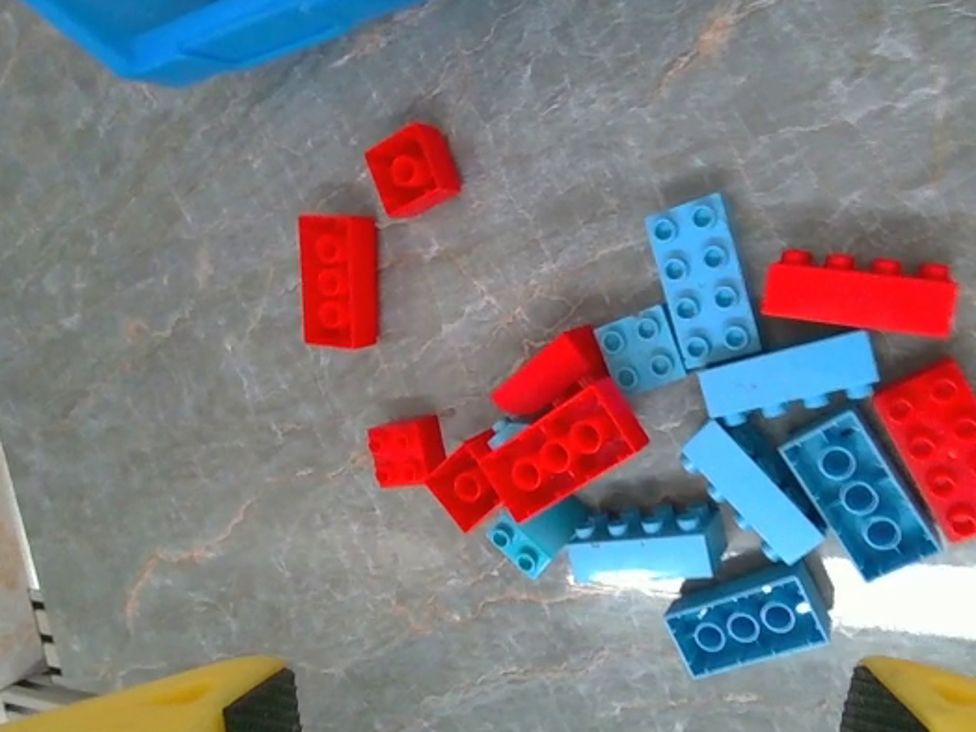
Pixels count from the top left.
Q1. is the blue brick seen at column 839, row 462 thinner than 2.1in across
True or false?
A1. true

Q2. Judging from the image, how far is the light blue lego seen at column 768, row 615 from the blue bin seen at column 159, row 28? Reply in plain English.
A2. Around 14.6in.

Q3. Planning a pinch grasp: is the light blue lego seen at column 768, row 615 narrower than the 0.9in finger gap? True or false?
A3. false

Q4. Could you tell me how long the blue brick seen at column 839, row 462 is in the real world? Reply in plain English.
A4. Roughly 2.5in at its longest.

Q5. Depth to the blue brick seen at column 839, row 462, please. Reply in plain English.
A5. Close to 11.2in.

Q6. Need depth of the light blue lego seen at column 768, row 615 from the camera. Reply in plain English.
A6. That's 12.1in.

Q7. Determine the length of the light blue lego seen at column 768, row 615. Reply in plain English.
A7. About 2.6in, I think.

